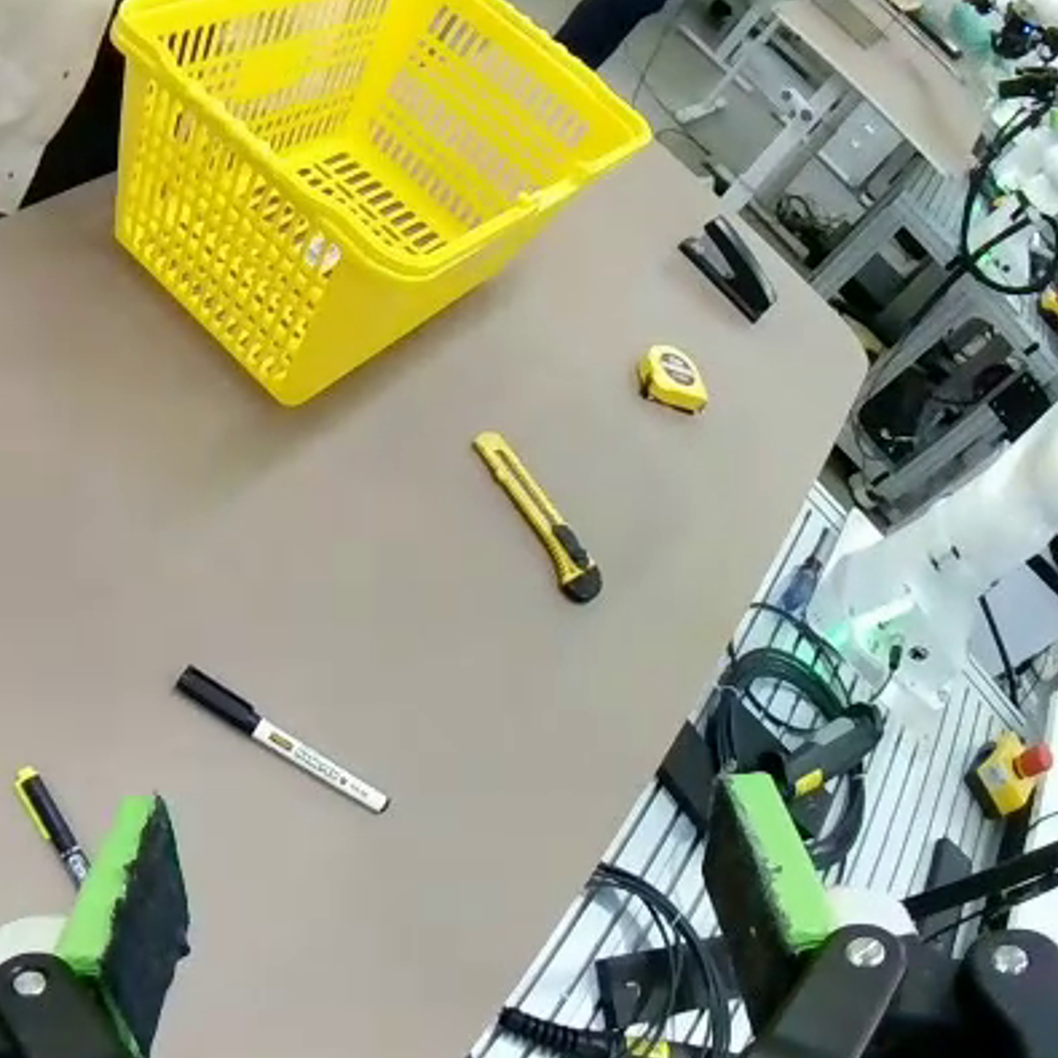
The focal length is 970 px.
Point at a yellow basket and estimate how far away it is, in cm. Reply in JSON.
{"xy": [349, 135], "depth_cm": 82.1}
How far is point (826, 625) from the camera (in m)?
1.01
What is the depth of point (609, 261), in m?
0.93
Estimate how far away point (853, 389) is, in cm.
103.8
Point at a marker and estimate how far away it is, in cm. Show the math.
Position in the image: (199, 689)
Endpoints: (180, 676), (383, 806)
Size in the image = sqrt((383 - 180)**2 + (806 - 676)**2) = 241 px
True size ~ 13.6 cm
Distance = focal length * true size / size in the image = 970 * 13.6 / 241 = 54.7 cm
